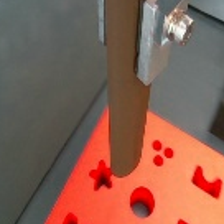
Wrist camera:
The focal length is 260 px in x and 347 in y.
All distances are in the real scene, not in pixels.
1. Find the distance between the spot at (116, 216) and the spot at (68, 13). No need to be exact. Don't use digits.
Twenty-eight centimetres.
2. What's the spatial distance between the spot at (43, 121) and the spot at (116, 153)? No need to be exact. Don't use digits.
Twenty-six centimetres.
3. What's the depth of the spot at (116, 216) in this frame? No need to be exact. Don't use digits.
Thirty-seven centimetres.
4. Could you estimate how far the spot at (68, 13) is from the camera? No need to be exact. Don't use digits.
Forty-seven centimetres.
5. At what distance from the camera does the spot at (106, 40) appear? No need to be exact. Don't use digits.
Fifteen centimetres.
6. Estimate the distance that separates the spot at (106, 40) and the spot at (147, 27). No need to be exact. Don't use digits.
Four centimetres.
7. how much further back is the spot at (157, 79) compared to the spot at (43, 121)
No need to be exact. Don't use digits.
Nine centimetres.
